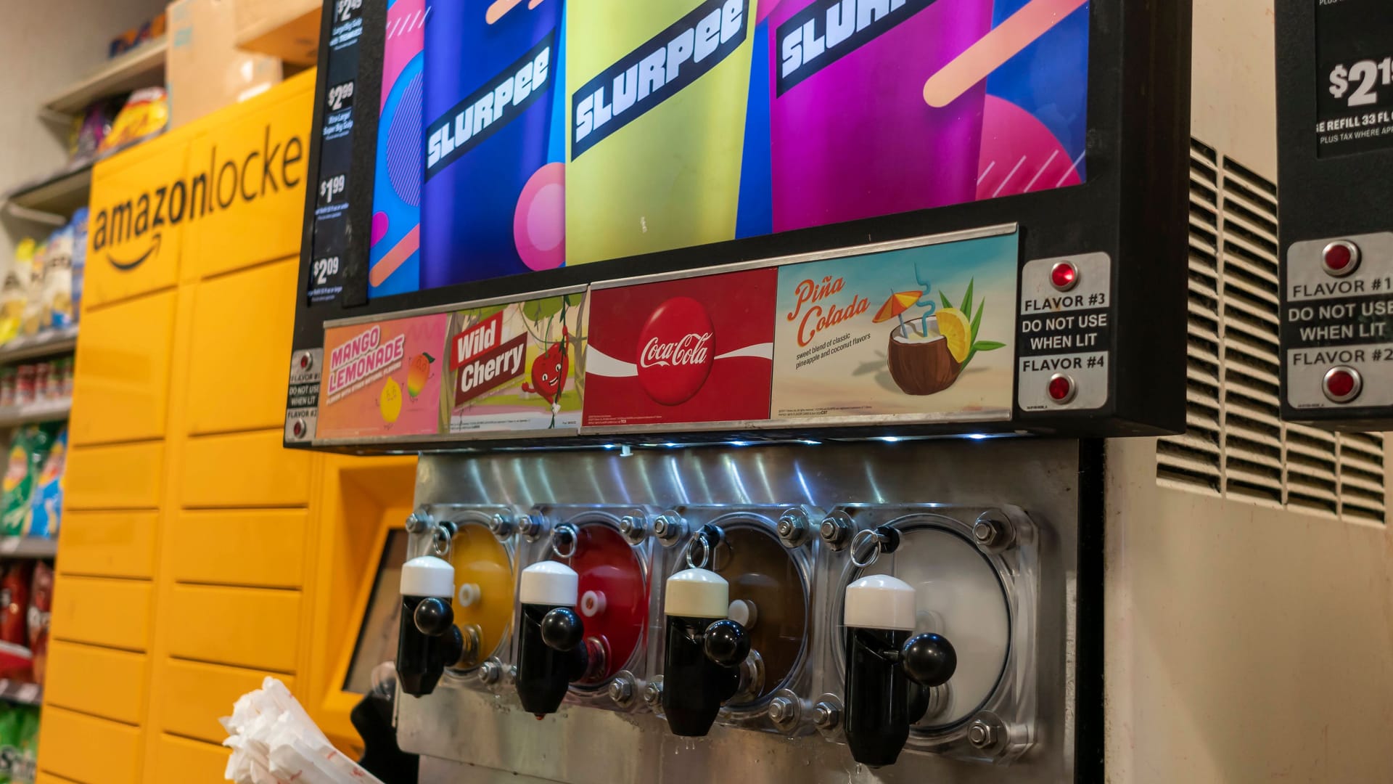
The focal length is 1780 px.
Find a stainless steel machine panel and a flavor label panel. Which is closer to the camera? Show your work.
Stainless steel machine panel: at (754, 479), depth ≈ 147.7 cm
Flavor label panel: at (897, 334), depth ≈ 131.7 cm
Compare the depths: 131.7 < 147.7
Answer: flavor label panel
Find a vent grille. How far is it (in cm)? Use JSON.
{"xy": [1251, 367], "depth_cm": 146.4}
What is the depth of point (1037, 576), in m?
1.303
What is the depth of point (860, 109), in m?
1.400
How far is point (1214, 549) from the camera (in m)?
1.384
